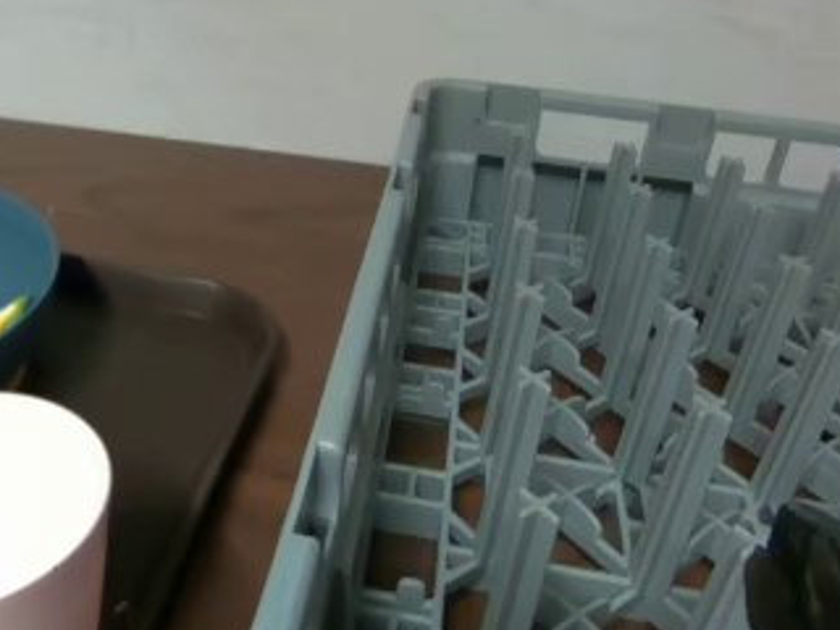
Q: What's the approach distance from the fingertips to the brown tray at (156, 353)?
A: 28.6 centimetres
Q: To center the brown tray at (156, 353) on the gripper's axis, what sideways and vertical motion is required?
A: 8.4 centimetres left, 13.5 centimetres down
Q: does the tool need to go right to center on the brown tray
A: No
